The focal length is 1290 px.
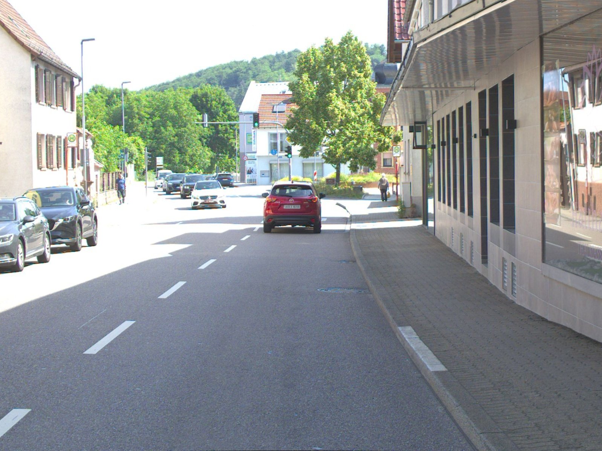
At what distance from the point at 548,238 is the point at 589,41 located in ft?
6.79

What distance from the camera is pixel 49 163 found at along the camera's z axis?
49752mm

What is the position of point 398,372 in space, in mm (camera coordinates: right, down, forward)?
(835, 1255, 11073)

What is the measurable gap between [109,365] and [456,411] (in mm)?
3659

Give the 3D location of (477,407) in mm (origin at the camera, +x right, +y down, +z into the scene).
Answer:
(1193, 1226, 8719)

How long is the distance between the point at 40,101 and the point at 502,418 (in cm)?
4321

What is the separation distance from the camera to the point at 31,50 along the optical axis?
4933cm

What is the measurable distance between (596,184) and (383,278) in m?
7.39

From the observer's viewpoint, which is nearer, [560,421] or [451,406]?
[560,421]

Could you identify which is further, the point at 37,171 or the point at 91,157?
the point at 91,157

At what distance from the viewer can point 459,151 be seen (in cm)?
2835

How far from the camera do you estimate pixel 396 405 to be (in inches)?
367

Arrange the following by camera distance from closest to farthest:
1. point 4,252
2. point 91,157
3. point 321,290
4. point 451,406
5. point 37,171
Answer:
point 451,406 < point 321,290 < point 4,252 < point 37,171 < point 91,157

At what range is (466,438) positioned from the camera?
26.8ft

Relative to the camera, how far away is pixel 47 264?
26.1 meters

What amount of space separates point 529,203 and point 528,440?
7.43m

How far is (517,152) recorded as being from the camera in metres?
16.6

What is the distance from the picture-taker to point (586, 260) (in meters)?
13.7

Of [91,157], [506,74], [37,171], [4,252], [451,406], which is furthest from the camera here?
[91,157]

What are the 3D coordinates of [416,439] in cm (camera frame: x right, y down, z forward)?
(73, 135, 819)

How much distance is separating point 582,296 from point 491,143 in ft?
28.9

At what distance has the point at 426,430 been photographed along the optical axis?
8.48 meters

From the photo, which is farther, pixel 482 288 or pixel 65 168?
pixel 65 168
